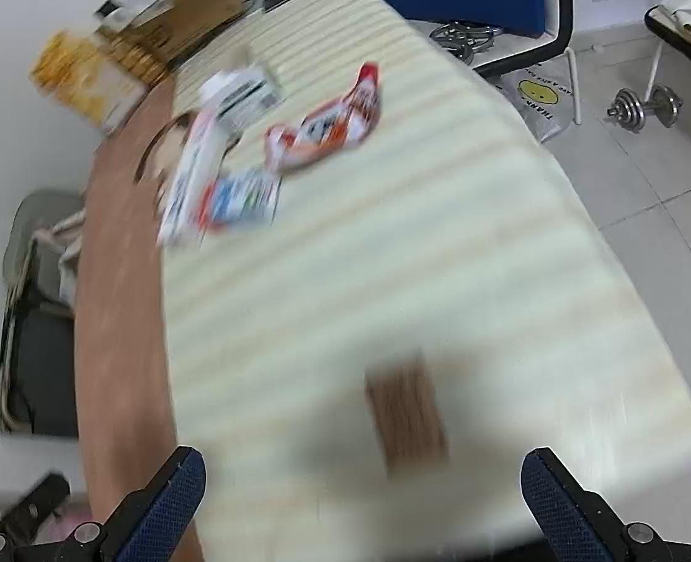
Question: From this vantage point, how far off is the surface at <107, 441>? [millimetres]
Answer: 445 millimetres.

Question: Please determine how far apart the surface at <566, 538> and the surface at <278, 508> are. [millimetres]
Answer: 298 millimetres.

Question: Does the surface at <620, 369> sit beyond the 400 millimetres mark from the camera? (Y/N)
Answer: N.

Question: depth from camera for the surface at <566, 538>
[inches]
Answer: 2.6 inches.

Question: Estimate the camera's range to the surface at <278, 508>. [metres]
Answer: 0.300 metres.

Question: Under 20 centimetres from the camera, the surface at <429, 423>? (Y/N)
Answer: N.

